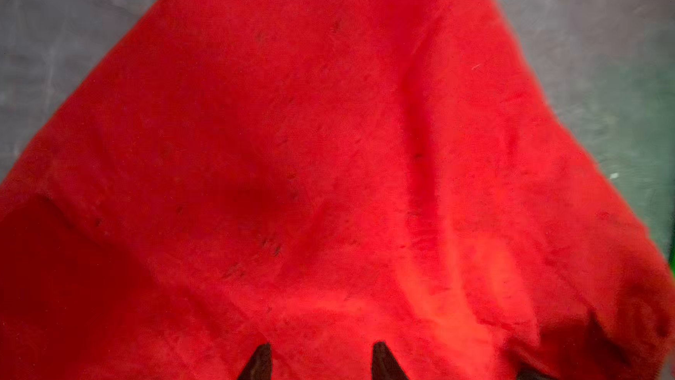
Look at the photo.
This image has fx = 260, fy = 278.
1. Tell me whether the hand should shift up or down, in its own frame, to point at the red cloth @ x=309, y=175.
Shift up.
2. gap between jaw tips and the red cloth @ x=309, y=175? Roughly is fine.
It's 0.09 meters.
